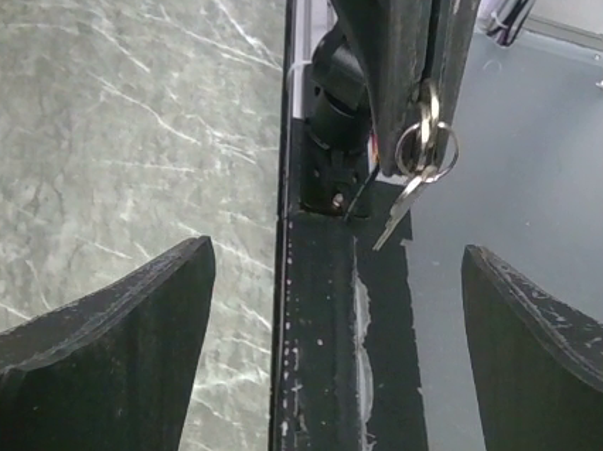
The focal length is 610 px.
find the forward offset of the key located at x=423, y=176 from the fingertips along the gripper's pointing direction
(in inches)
0.4in
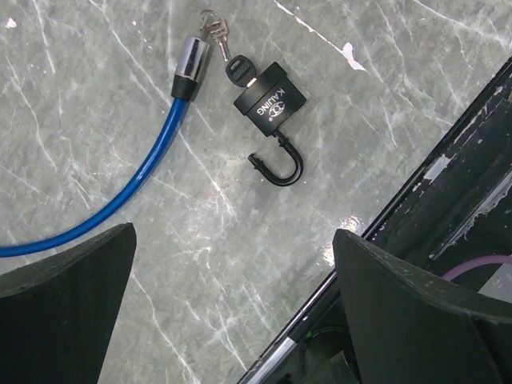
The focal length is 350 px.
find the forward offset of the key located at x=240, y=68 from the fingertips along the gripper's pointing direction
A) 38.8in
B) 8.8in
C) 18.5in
B)
